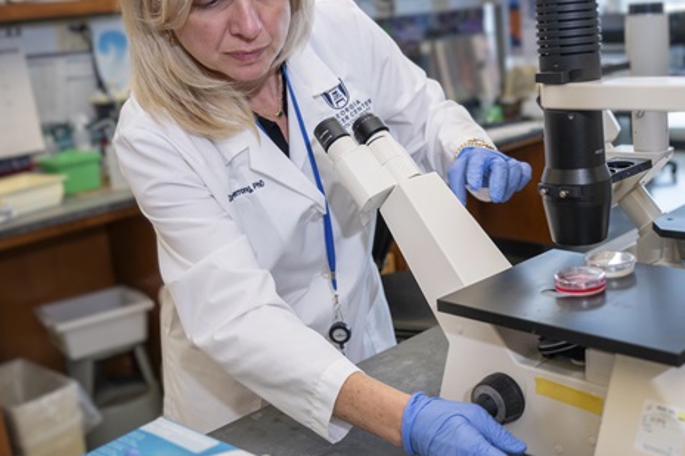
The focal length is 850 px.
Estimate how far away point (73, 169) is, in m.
2.850
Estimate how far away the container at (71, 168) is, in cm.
290.8
